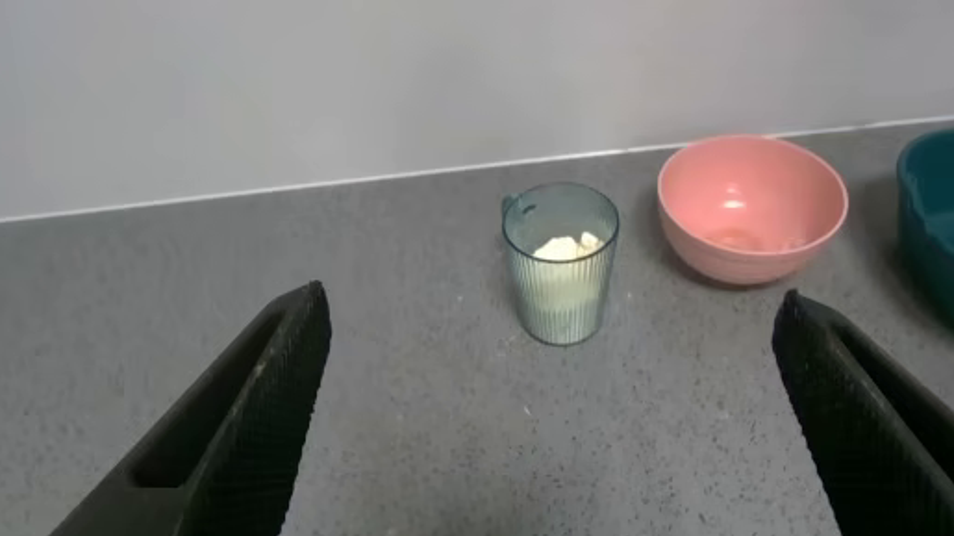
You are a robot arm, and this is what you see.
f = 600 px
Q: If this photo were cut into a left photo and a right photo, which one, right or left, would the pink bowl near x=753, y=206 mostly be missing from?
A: left
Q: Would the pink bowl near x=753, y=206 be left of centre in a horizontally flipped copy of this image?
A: yes
